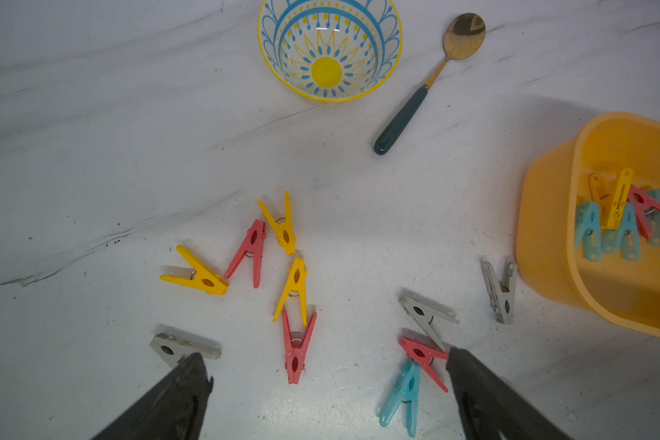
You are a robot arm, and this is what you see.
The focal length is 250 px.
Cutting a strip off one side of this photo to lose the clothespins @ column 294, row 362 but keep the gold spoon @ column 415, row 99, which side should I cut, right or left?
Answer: left
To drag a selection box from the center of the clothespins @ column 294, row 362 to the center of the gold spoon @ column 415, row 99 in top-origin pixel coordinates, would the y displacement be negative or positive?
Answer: negative
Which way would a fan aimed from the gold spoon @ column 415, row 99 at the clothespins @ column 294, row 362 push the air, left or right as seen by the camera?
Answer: left
